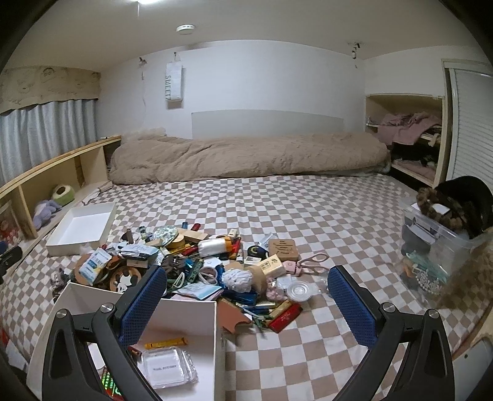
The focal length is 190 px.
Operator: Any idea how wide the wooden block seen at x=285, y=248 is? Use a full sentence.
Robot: The wooden block seen at x=285, y=248 is approximately 7.9 cm in width.
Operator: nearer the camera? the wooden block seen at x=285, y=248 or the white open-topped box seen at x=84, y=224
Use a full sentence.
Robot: From the camera's viewpoint, the closer of the wooden block seen at x=285, y=248 and the white open-topped box seen at x=84, y=224 is the wooden block.
